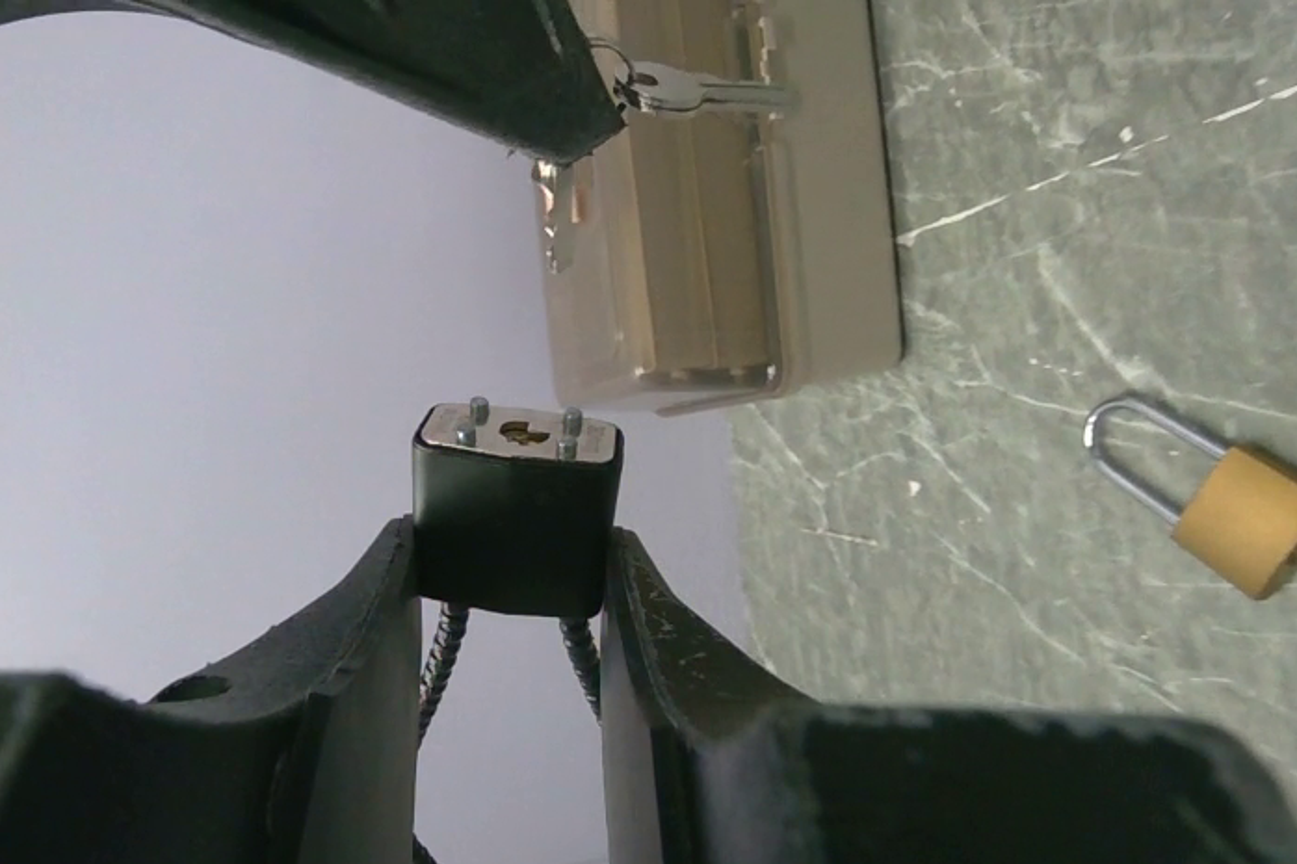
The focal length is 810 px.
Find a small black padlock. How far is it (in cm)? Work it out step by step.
Position in the image: (513, 465)
Edges: (499, 612), (523, 409)
Apparent size = sqrt((523 - 499)^2 + (612 - 409)^2) = 204 px
Physical size: about 3.4 cm
Distance = focal length * physical size / apparent size = 810 * 3.4 / 204 = 13.5 cm
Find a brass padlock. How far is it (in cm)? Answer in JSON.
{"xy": [1258, 515], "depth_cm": 35.2}
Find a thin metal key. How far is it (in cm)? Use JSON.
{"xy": [668, 91], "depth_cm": 12.7}
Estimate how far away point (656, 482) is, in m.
0.83
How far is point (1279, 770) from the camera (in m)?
0.37
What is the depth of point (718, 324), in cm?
53.9
